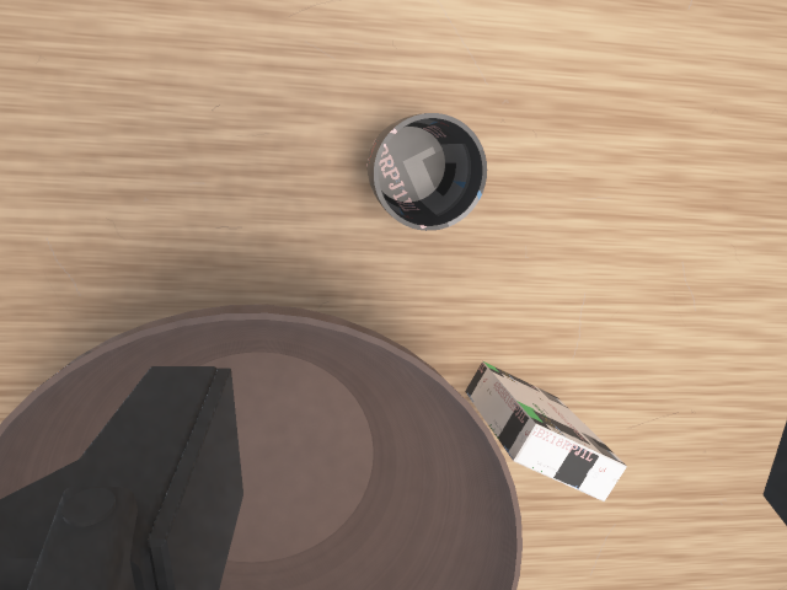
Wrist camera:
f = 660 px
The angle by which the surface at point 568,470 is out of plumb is 90 deg.
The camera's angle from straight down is 18 deg.
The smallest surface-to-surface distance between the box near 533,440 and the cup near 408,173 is 96 millimeters.
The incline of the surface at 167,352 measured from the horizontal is 55 deg.
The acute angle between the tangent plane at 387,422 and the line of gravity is 40 deg.
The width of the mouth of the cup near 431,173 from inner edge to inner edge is 48 millimeters.
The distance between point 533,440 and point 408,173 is 148 millimeters.
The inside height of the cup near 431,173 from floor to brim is 51 millimeters.
